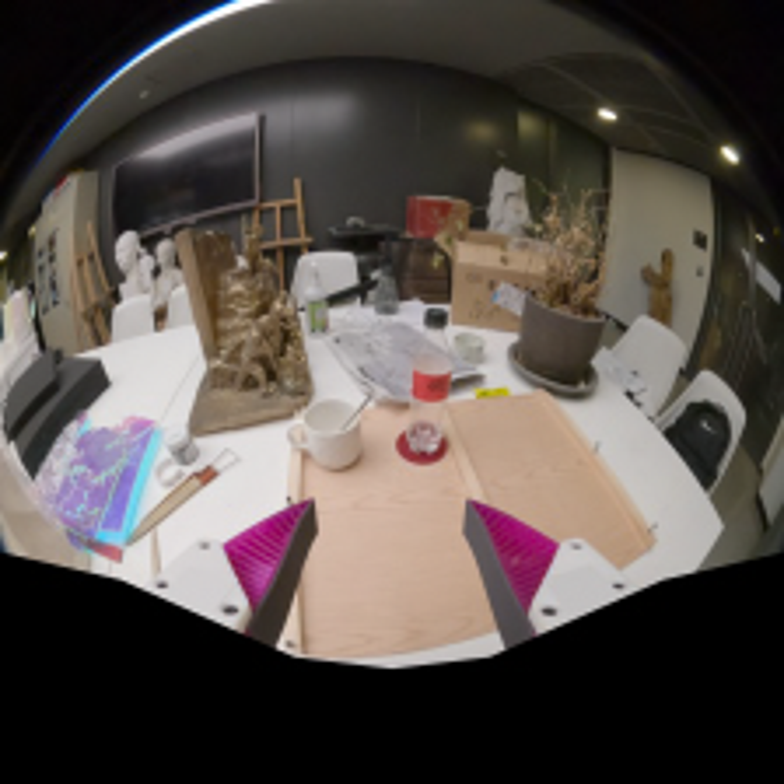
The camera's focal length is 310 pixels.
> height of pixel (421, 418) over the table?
around 8.9 cm
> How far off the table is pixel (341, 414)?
around 6.1 cm
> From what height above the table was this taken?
around 39.2 cm
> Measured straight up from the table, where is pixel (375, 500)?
around 0.0 cm
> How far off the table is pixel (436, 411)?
around 10.2 cm
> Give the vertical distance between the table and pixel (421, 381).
around 15.2 cm
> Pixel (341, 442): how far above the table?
around 7.3 cm
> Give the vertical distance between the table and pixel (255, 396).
around 3.4 cm
